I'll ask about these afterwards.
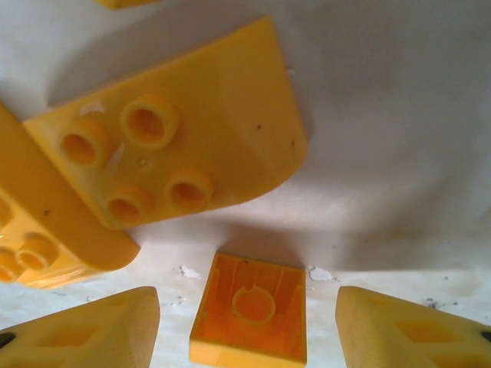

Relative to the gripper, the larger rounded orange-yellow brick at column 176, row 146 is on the left.
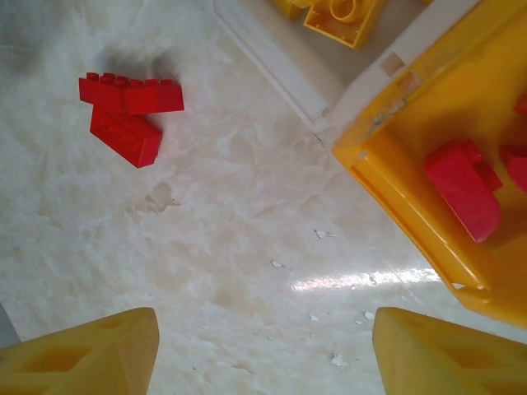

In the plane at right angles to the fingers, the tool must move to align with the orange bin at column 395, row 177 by 0.07 meters right and 0.01 meters up.
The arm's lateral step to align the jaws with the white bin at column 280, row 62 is 0.01 meters right.
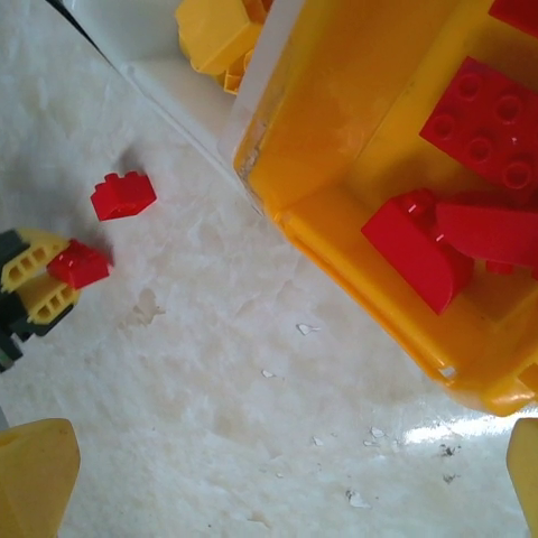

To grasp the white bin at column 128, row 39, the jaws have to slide left.
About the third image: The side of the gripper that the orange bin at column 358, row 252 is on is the right.
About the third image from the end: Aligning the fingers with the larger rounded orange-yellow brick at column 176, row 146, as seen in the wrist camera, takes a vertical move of 0.05 meters up.
